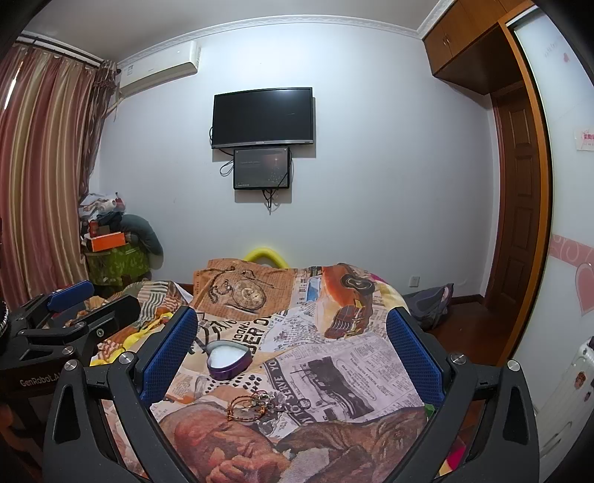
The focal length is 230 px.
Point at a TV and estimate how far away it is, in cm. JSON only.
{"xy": [264, 116], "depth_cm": 142.8}
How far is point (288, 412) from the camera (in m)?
0.286
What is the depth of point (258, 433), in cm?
22.7
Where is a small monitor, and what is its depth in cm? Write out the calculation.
Pixel: (258, 168)
Endpoints: (233, 169), (289, 167)
Size in the image = √((289 − 233)² + (169 − 167)²) = 56 px
Real size ≈ 39.0 cm
Distance from the camera = focal length × real size / size in the image = 230 × 39.0 / 56 = 160.2 cm
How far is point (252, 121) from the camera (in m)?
1.441
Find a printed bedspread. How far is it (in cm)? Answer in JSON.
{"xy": [312, 327], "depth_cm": 58.2}
